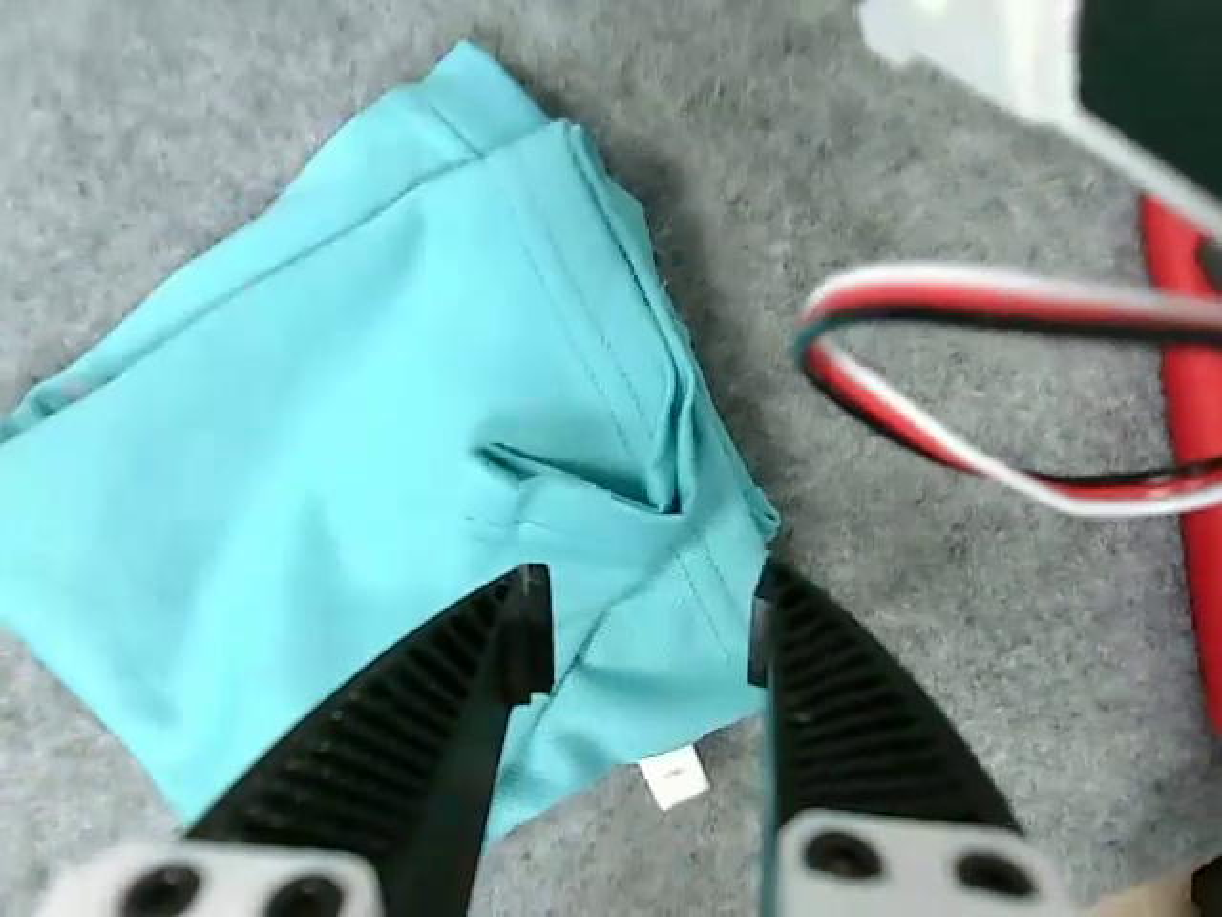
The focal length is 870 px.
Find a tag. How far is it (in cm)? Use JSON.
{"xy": [671, 782], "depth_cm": 22.0}
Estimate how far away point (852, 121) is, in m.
0.20
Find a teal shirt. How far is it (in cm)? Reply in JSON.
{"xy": [380, 478], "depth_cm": 21.0}
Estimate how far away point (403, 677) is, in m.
0.10
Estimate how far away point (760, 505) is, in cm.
20.7
